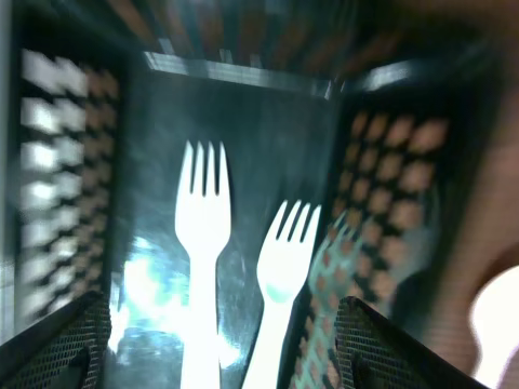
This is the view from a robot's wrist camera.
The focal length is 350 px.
Along where the gripper points, the separation between its tips and the fork at (203, 206) is 80 millimetres.
The lateral offset of the fork at (203, 206) from the gripper fingertips is 9 millimetres left.
The white spoon sits 184 millimetres from the gripper's fingertips.
